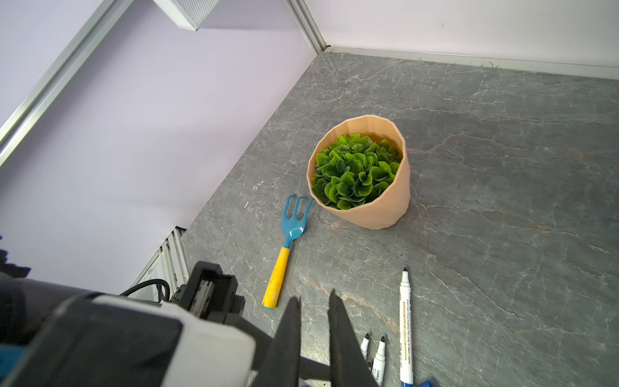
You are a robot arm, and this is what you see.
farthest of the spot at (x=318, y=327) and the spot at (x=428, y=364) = The spot at (x=318, y=327)
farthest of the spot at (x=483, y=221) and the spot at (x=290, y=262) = The spot at (x=290, y=262)
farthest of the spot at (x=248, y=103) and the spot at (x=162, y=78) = The spot at (x=248, y=103)
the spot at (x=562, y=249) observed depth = 237 millimeters
